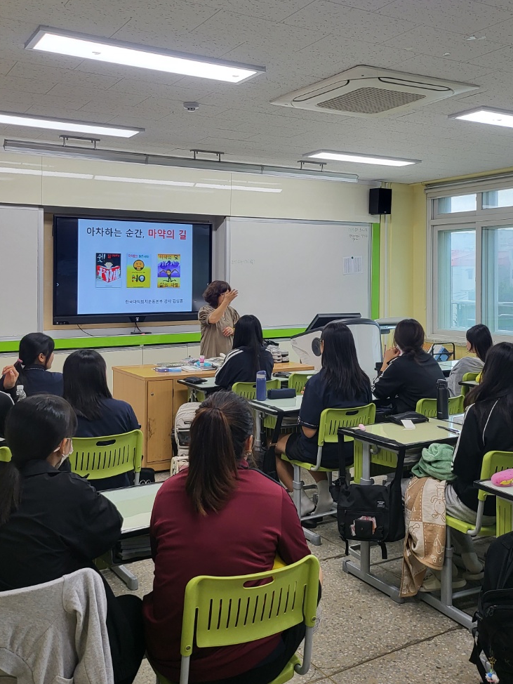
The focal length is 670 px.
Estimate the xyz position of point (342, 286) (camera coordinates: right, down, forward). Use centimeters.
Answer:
(107, -69, 839)

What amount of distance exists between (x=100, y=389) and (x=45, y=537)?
1579 mm

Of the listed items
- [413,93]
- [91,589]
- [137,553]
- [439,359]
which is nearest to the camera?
[91,589]

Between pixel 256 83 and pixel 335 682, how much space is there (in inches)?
128

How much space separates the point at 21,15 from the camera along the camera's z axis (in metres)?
2.96

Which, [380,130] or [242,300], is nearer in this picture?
[380,130]

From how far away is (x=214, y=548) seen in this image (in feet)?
6.10

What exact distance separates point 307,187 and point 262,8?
5.08 meters

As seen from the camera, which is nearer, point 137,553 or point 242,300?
point 137,553

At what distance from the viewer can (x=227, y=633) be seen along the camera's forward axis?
1.83 m

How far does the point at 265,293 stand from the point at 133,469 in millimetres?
4577

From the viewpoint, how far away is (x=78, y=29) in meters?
3.15

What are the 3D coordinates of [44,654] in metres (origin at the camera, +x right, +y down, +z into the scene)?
(-0.49, 0.72, 1.60)

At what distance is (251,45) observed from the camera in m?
3.42

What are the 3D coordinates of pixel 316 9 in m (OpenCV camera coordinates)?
(0.27, -1.51, 2.94)

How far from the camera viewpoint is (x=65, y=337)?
22.1ft

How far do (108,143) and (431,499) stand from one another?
4.49m

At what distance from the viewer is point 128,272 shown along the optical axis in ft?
23.3

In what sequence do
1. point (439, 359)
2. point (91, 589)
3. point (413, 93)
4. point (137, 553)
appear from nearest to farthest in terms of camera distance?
point (91, 589) < point (137, 553) < point (413, 93) < point (439, 359)

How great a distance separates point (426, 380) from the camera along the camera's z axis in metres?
4.28

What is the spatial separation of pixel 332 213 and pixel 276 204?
0.83 m

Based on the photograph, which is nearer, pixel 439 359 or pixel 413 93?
pixel 413 93

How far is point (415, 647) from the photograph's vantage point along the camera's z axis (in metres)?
2.92
